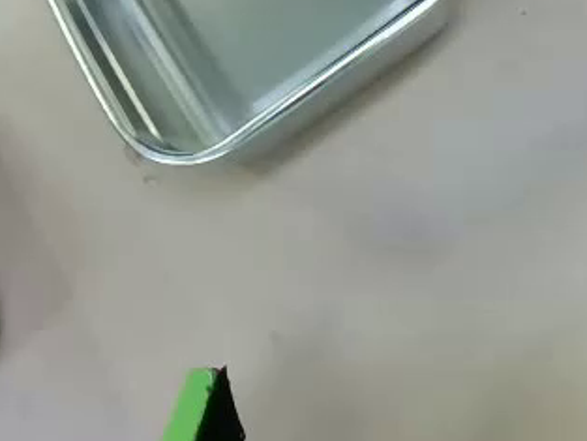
Q: Give the depth of the spot at pixel (x=406, y=113) relative to the camera.
A: About 9.4 inches
Q: Give the depth of the spot at pixel (x=55, y=169) relative to the camera.
A: About 11.0 inches
Q: Give the depth of the spot at pixel (x=391, y=166) relative to the camera.
A: About 9.4 inches
Q: Give the depth of the spot at pixel (x=45, y=124) relative to the camera.
A: About 11.1 inches
Q: Give the depth of the spot at pixel (x=62, y=417) relative to the camera.
A: About 10.8 inches
Q: Give the depth of the spot at pixel (x=428, y=162) relative to the camera.
A: About 9.3 inches
Q: Work out how far the spot at pixel (x=372, y=4) is from the camera's viewpoint.
A: About 9.5 inches
